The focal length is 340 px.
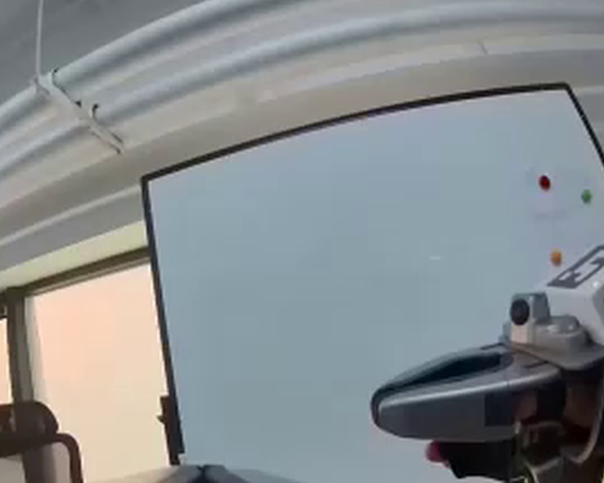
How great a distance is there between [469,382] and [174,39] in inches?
36.39

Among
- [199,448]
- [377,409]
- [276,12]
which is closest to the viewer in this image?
[377,409]

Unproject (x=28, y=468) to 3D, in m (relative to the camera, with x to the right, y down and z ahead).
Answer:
(-0.888, 0.764, 0.730)

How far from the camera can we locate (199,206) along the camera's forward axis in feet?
2.626

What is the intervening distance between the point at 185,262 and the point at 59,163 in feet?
2.330

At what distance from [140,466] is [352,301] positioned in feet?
4.316

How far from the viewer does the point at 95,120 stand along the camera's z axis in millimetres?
925

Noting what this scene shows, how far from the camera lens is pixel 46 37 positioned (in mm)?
1385

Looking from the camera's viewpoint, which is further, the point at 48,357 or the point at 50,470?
the point at 48,357

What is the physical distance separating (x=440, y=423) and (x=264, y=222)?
2.127 ft

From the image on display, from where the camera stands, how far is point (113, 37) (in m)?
1.330

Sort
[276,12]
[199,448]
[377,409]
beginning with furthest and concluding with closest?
[276,12], [199,448], [377,409]

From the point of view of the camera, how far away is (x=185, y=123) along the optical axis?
1098mm

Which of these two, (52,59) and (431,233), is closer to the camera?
(431,233)

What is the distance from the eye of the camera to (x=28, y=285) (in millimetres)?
1444

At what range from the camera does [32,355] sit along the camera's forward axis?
53.92 inches

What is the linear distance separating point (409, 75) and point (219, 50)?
2.219 feet

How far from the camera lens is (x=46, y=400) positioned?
1314 mm

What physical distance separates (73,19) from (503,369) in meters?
2.143

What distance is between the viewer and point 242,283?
74.6cm

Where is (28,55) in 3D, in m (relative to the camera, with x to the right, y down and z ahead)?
(-1.333, -1.076, 1.347)

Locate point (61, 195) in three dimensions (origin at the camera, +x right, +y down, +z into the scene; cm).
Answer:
(-102.9, -24.7, 126.1)

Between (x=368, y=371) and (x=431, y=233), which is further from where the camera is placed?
(x=431, y=233)
